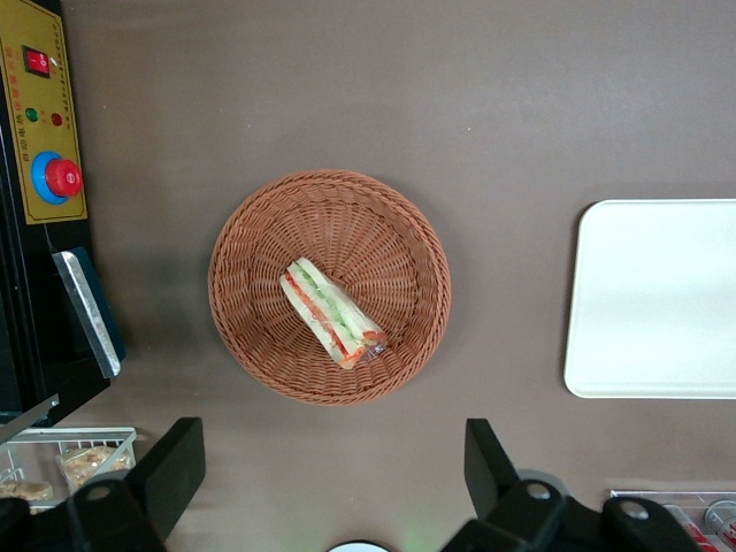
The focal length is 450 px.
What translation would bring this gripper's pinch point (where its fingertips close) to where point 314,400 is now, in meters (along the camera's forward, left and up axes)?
(0.410, 0.061, -0.100)

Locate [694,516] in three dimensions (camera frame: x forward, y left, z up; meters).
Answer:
(0.647, -0.470, -0.342)

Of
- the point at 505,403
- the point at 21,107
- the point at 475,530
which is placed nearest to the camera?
the point at 475,530

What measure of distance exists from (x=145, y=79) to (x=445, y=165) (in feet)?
1.247

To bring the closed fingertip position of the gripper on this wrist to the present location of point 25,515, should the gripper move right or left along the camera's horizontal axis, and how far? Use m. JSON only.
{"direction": "left", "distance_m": 0.067}

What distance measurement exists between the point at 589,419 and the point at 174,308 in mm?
595

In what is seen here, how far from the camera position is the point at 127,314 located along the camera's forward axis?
61.5cm

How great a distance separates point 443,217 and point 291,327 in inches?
9.60

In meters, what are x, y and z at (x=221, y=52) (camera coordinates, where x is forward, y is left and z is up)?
(0.528, 0.178, 0.273)

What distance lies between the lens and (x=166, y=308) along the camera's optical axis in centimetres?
61.0

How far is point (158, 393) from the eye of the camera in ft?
2.110

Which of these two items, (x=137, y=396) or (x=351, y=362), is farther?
(x=137, y=396)

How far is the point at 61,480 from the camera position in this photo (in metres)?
0.681

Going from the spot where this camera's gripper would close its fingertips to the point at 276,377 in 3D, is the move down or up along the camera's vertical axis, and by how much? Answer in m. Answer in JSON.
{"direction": "down", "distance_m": 0.071}

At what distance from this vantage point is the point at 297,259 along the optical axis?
1.861 feet

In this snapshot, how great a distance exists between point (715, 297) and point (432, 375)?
37.5 cm

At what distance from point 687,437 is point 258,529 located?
0.645 meters

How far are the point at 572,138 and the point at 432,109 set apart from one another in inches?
6.70

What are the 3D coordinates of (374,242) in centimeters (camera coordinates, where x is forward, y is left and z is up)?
(55.8, -0.4, 5.0)

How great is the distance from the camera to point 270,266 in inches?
22.59

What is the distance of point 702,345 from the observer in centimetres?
58.4

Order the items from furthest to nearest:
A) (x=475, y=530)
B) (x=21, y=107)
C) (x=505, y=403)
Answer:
1. (x=505, y=403)
2. (x=21, y=107)
3. (x=475, y=530)

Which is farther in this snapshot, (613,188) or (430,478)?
(430,478)

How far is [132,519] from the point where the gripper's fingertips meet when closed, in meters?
0.080

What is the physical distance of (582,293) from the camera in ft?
1.880

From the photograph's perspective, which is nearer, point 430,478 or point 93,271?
point 93,271

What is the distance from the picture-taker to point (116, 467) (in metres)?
0.611
